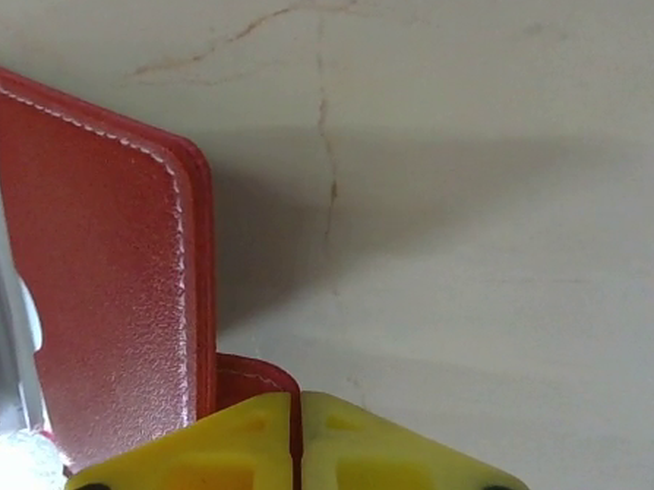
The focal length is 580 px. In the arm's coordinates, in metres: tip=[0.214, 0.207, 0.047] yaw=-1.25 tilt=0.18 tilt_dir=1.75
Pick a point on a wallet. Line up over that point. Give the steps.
Wallet: at (107, 195)
Where the gripper would land: (325, 306)
Error right in the picture ≈ -0.040 m
Error up in the picture ≈ 0.028 m
Picture right, in the arm's axes = (cos(yaw), sin(yaw)) = (cos(-1.25), sin(-1.25)) = (0.315, -0.949)
Picture up, in the arm's axes = (-sin(yaw), cos(yaw)) = (0.949, 0.315)
Move = error right · picture right + error up · picture up = -0.040 · (0.315, -0.949) + 0.028 · (0.949, 0.315) = (0.014, 0.047) m
Target = tip + move = (0.214, 0.207) + (0.014, 0.047) = (0.228, 0.254) m
Length of the move = √(0.014² + 0.047²) = 0.049 m
Lined up before moving (within 0.02 m)? 0.049 ≥ 0.02, so no
